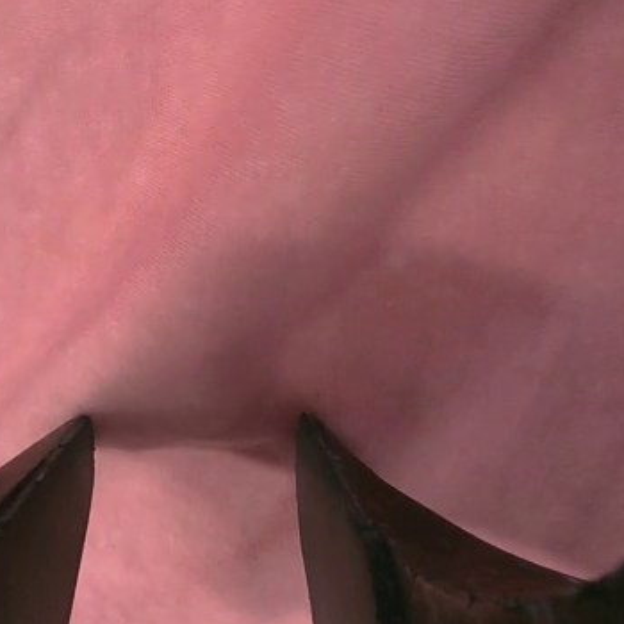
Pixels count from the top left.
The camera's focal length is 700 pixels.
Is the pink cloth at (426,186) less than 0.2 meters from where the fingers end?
yes
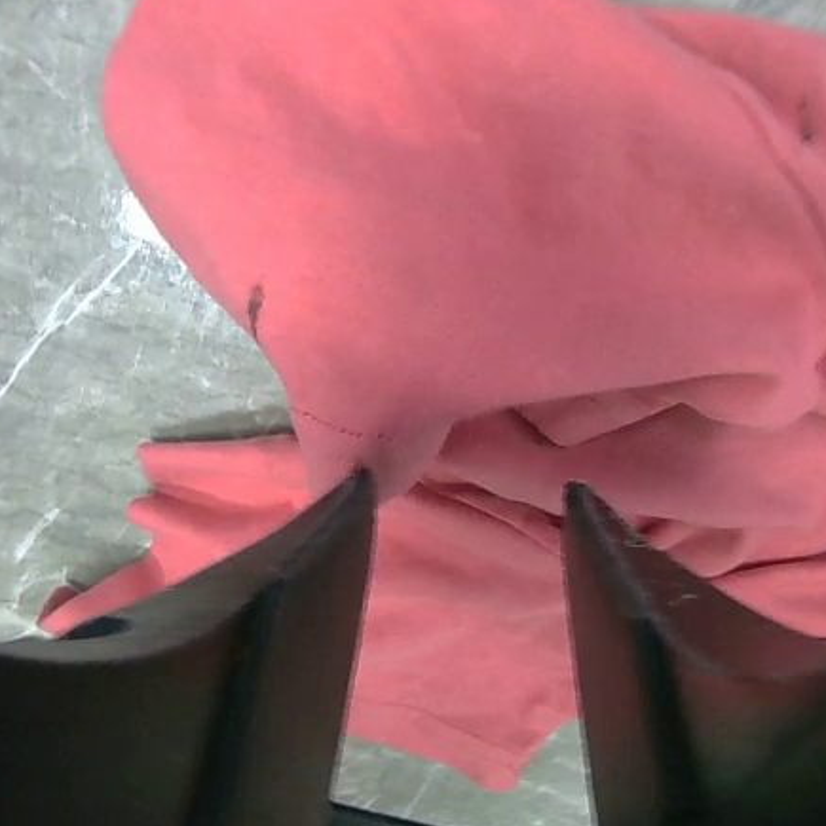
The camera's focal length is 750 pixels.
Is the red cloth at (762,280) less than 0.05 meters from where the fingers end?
no
